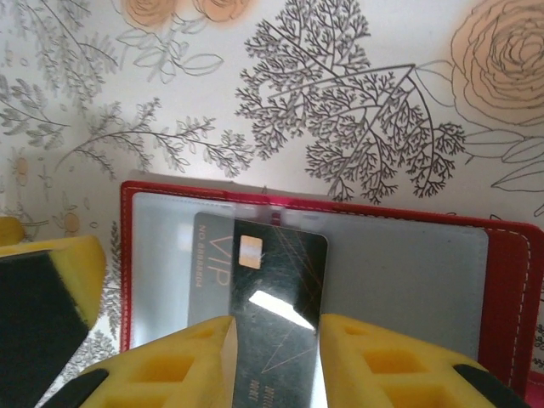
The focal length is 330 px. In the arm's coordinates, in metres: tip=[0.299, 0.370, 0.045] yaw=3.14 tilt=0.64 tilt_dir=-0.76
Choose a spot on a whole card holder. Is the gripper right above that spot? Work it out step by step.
Whole card holder: at (510, 280)
Going straight down, the gripper lands at: (310, 305)
Gap right in the image ≈ 0.058 m
Gap up in the image ≈ 0.013 m
Image right, in the arm's axes = (cos(yaw), sin(yaw)) = (cos(3.14), sin(3.14)) = (-1.000, 0.002)
Image up, in the arm's axes = (-sin(yaw), cos(yaw)) = (-0.002, -1.000)
Move = gap right · image right + gap up · image up = 0.058 · (-1.000, 0.002) + 0.013 · (-0.002, -1.000) = (-0.058, -0.013) m
New position = tip + move = (0.299, 0.370) + (-0.058, -0.013) = (0.241, 0.357) m
Length of the move = √((-0.058)² + (-0.013)²) = 0.059 m
Lined up (within 0.02 m)? 0.059 ≥ 0.02, so no
